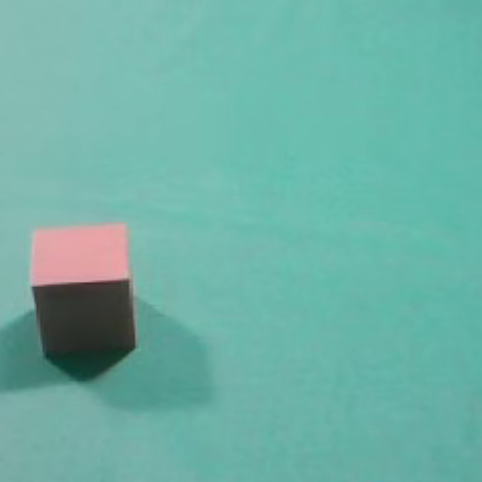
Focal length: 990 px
Query: Could you tell me whether the cube block at (83,289) would fit into a gap 0.014 meters wide? Write 1 for yes and 0 for no.
Result: 0
Query: Quick one: depth of the cube block at (83,289)? Roughly is fine.
Result: 0.30 meters.
